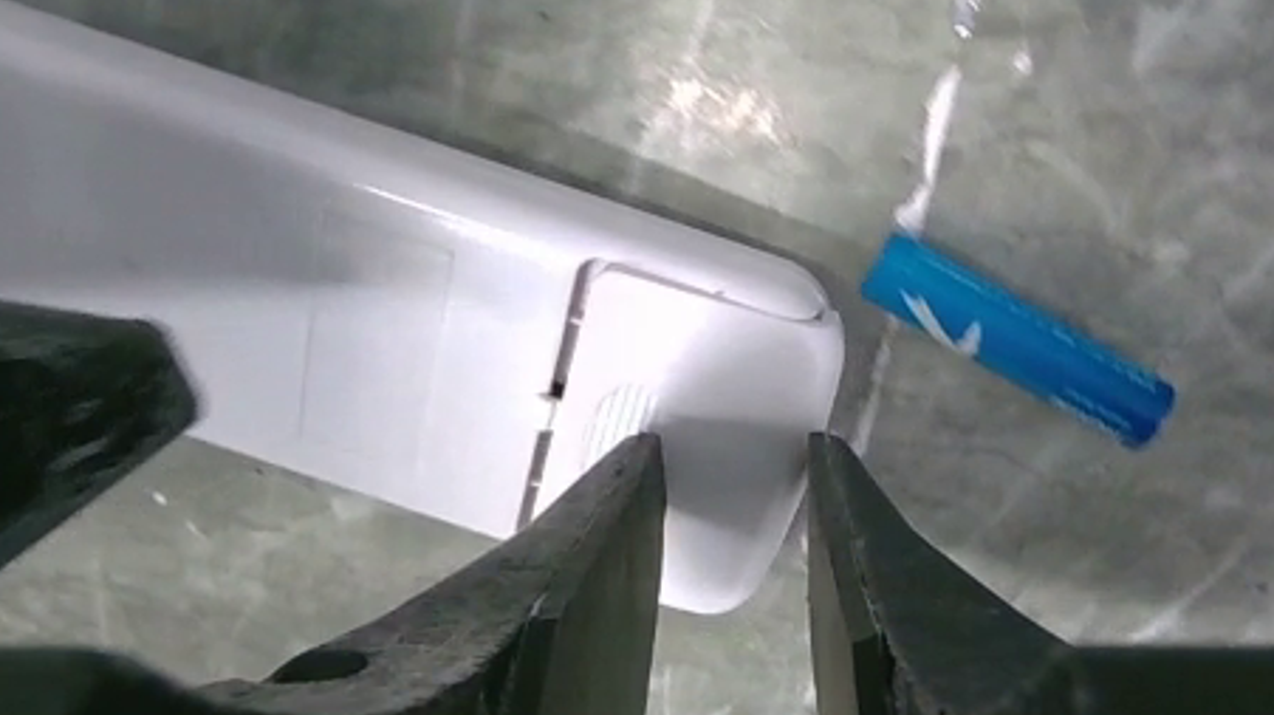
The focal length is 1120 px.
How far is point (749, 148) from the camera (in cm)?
15.1
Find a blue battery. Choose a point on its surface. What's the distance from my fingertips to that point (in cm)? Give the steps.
Where the fingertips would meet: at (729, 460), depth ≈ 14.9 cm
Blue battery: at (913, 284), depth ≈ 14.3 cm
Forward = object depth − fingertip depth = 14.3 − 14.9 = -0.6 cm
Right of the fingertips ≈ 2.4 cm
Down from the fingertips ≈ -2.3 cm
Straight-line distance = √(forward² + right² + down²) = √((-0.6)² + 2.4² + (-2.3)²) = 3.4 cm
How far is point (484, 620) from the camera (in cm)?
8.4
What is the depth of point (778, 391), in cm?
14.6
